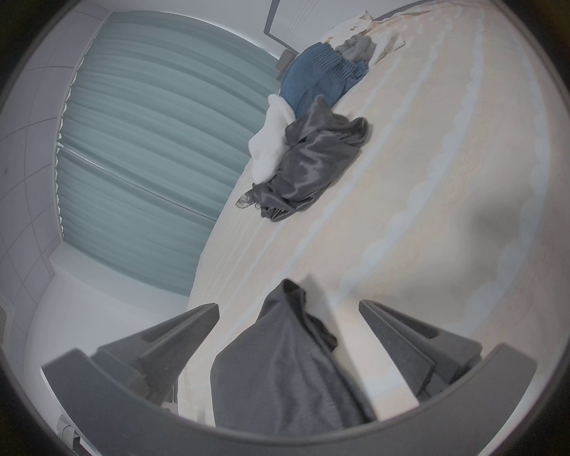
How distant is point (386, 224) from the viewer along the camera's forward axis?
0.109 meters

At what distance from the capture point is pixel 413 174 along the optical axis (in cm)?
10.0

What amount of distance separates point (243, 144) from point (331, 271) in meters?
1.493

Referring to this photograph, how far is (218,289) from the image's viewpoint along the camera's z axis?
17.18 inches

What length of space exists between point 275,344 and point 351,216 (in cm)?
14.7

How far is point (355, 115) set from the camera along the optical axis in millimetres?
195

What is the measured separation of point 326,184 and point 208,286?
0.625 meters

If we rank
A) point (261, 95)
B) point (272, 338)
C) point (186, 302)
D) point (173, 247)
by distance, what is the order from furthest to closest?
point (186, 302), point (173, 247), point (261, 95), point (272, 338)

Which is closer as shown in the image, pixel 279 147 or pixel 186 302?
pixel 279 147

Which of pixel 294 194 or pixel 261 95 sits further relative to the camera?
pixel 261 95

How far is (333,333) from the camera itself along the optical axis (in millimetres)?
109

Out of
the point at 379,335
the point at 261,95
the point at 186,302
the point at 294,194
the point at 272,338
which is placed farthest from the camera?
the point at 186,302

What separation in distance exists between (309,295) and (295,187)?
0.436 ft

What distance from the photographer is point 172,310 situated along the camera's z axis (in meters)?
1.869

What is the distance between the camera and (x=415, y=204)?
9.3 centimetres

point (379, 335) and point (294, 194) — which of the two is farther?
point (294, 194)

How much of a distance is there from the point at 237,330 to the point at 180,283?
2.430 m

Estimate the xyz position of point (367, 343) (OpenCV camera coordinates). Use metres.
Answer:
(0.058, 0.080, 0.084)

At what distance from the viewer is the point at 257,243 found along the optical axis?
1.012ft

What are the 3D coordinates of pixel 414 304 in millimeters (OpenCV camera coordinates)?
(80, 47, 71)

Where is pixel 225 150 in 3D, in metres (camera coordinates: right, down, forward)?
(-0.558, -0.729, 1.298)

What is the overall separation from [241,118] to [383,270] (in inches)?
61.14

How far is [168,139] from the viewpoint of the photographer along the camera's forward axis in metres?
1.081
